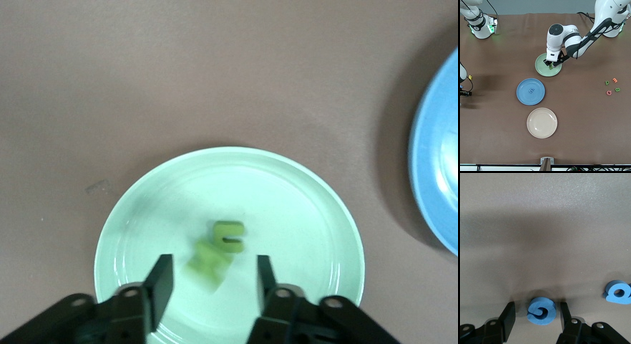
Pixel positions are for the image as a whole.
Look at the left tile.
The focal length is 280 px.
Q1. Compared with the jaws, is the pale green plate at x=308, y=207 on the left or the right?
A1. right

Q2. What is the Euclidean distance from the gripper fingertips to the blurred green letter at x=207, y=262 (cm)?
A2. 4.8 centimetres

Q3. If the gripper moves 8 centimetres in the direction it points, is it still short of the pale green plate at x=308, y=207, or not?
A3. no

